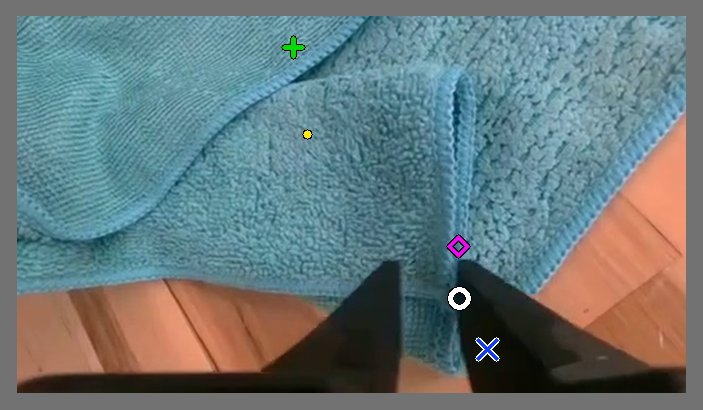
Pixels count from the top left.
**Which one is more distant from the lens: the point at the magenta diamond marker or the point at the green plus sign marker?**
The point at the green plus sign marker

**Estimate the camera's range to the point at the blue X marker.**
8.0 centimeters

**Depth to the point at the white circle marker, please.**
9.7 centimeters

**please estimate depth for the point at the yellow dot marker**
13.7 centimeters

